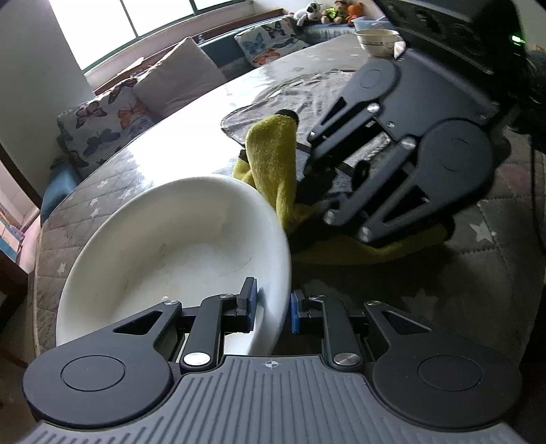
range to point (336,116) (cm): 16.7
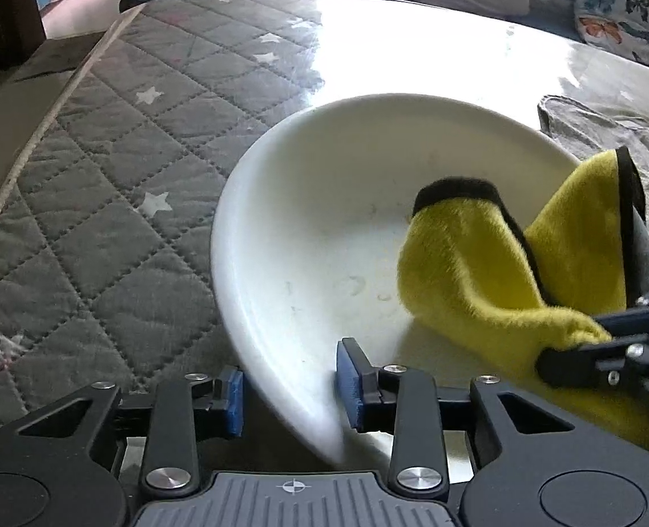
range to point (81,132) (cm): 27.4
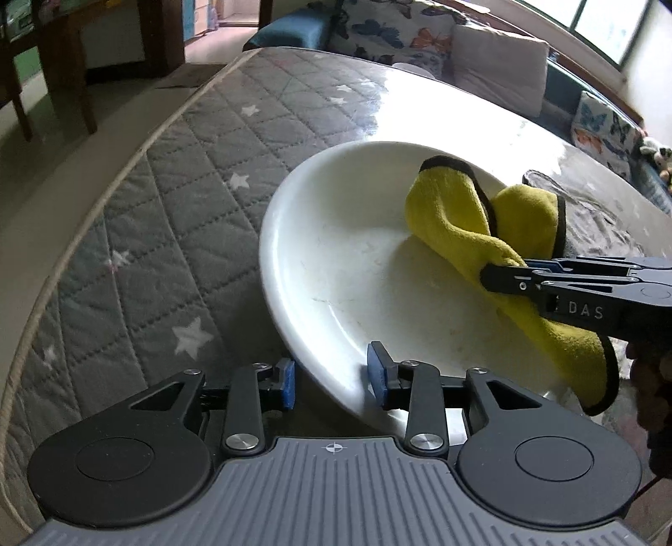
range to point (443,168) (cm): 21.4
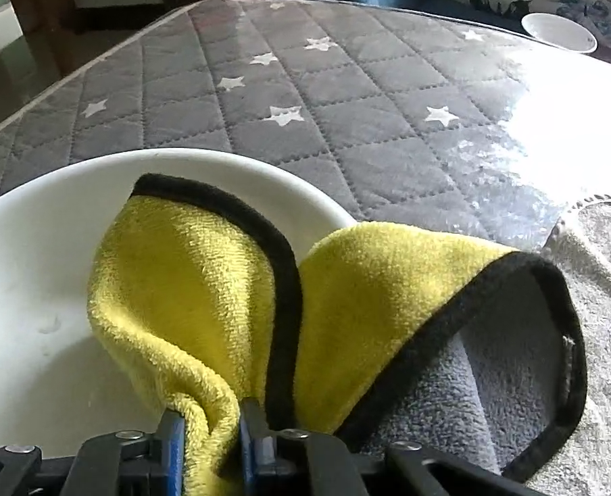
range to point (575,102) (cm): 33.4
